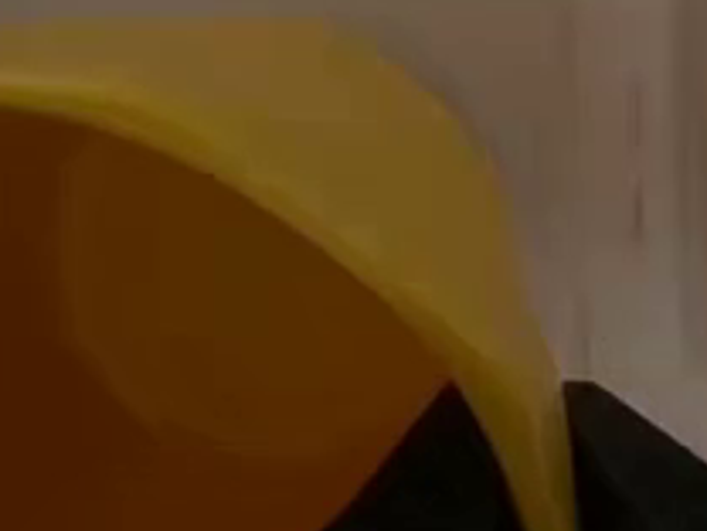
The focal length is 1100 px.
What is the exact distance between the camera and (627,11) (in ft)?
0.51

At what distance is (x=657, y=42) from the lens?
0.507ft

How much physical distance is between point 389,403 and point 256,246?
31 millimetres

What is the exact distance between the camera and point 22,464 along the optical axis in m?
0.15

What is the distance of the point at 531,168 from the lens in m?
0.16

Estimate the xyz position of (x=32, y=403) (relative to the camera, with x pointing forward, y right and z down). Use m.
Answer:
(0.155, -0.044, 0.019)

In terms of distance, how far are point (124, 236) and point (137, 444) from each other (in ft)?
0.10

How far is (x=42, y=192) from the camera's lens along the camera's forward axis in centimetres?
15.5

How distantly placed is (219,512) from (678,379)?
73mm

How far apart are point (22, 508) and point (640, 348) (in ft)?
0.30

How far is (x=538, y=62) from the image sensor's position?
0.16 meters

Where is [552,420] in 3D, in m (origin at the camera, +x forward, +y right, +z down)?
(0.087, 0.016, 0.012)

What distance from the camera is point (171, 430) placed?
0.17m

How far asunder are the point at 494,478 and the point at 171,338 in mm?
92

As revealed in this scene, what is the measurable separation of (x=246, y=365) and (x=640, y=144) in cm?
6.7

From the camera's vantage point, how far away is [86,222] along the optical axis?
0.528 ft

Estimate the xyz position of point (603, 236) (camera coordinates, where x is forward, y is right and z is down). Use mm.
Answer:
(164, 38, -4)

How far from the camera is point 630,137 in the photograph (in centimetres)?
15.9
